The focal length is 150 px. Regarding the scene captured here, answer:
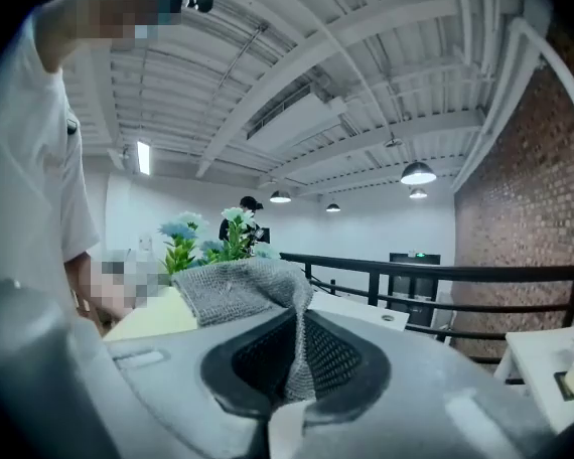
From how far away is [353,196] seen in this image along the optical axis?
5.71 meters

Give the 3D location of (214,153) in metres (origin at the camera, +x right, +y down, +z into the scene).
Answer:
(-1.413, -1.470, 2.683)

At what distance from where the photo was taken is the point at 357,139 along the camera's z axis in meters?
2.42

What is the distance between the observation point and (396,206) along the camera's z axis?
464.5 centimetres

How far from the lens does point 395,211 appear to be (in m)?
4.68

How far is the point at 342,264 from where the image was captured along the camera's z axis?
1045 millimetres

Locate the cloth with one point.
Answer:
(245, 285)

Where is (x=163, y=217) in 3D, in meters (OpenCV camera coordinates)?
(-3.095, -0.303, 3.305)

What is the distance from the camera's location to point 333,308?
0.76m

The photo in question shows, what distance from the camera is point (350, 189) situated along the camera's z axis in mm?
5777

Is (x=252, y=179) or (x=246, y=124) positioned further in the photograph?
(x=252, y=179)

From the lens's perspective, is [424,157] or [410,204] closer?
[424,157]

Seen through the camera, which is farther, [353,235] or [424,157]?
[353,235]

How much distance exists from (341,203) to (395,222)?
2.27 metres

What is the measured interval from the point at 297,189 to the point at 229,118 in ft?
13.64

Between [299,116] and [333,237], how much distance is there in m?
5.41

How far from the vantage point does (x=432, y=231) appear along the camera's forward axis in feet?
12.61

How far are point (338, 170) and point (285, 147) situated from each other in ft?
7.66
